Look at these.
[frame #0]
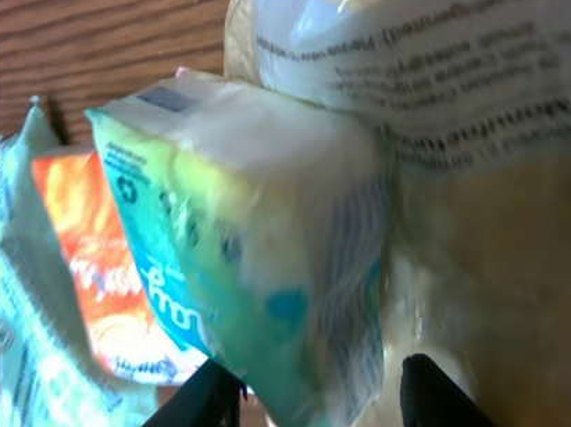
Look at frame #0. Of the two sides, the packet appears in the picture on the left.
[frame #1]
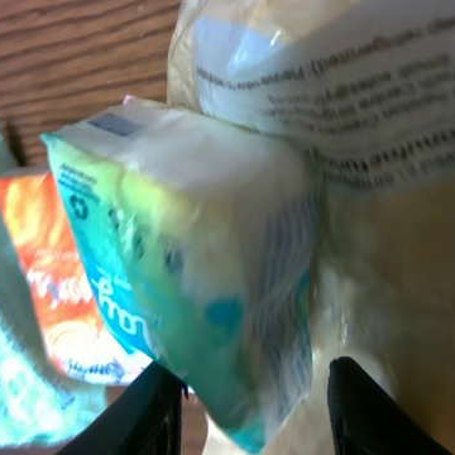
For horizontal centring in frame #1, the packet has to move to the right.
